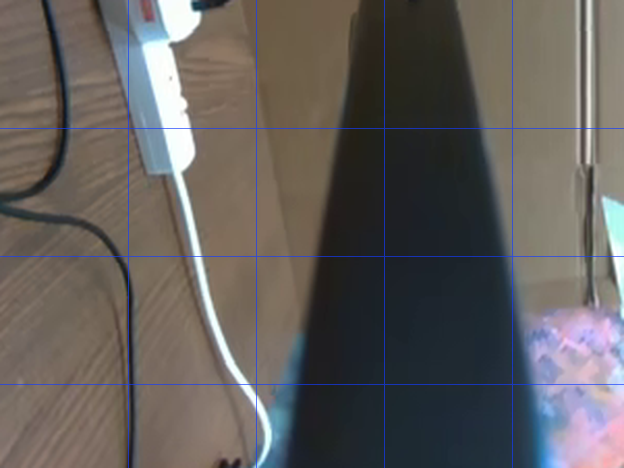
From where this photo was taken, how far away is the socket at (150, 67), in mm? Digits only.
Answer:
533
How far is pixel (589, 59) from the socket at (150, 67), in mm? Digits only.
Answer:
594
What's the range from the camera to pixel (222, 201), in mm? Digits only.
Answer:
745
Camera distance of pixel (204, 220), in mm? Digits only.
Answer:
683
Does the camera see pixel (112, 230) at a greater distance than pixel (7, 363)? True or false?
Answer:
true
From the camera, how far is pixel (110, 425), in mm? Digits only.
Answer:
470
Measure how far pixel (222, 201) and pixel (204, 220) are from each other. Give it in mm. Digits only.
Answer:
66
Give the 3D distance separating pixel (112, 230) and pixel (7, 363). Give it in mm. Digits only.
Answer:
147
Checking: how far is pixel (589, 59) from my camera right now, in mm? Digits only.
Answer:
859
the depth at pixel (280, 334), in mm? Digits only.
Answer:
912
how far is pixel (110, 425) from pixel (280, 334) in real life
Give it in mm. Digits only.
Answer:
452
